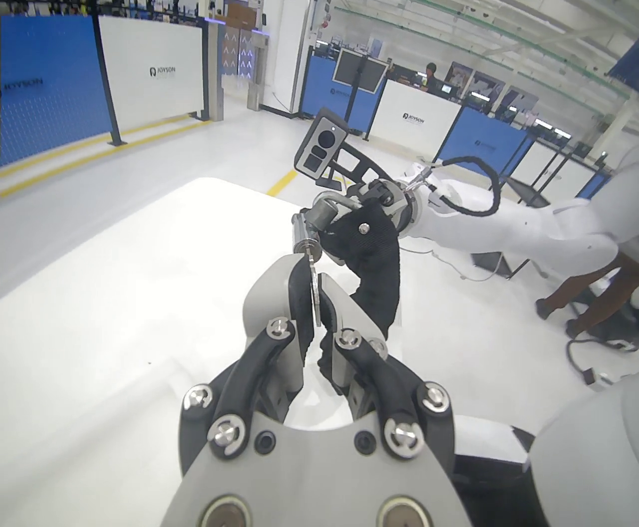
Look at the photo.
Compare the depth of the point at (238, 313) and the lock at pixel (322, 213). Which is farther? the point at (238, 313)
What is the true 3D distance from the point at (238, 313) to the keyhole at pixel (305, 244)? Round it. roughly 0.27 metres
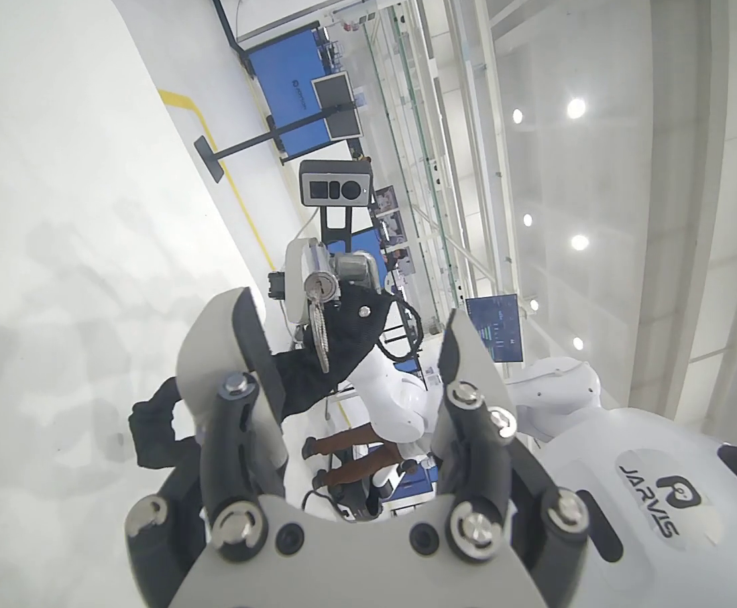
Compare the depth of the point at (304, 68) and the point at (5, 358). Which is farther? the point at (304, 68)
What is the true 3D distance from the point at (277, 59) to the point at (5, 358)? Round it. roughly 4.25 metres
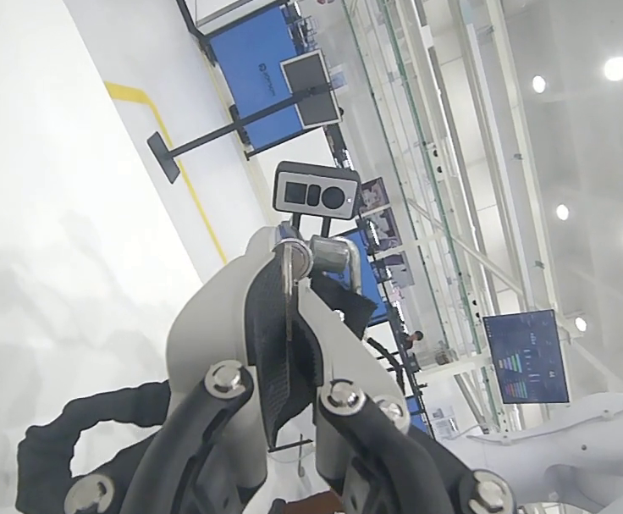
Compare the depth of the point at (415, 192) and the small silver key at pixel (287, 284). Which is farther? the point at (415, 192)
What is the true 3D distance from the small silver key at pixel (287, 284) to the point at (503, 361)? Round it. roughly 3.68 metres
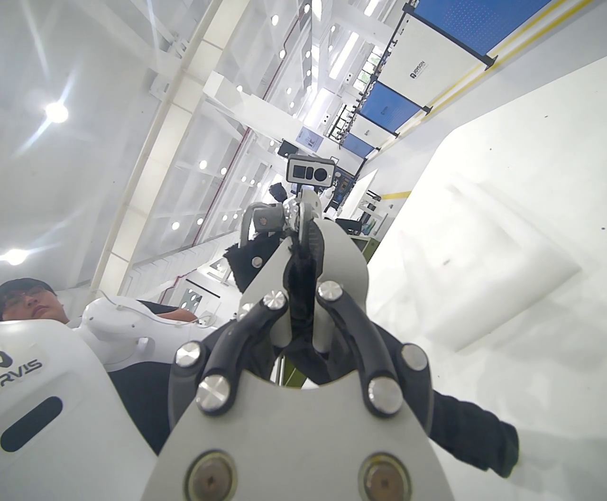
Compare the depth of the point at (179, 54) and the low white slab at pixel (497, 271). Which is farther? the point at (179, 54)
What is the true 3D distance from the low white slab at pixel (497, 271) to the point at (356, 162)? Round it. roughly 5.59 metres
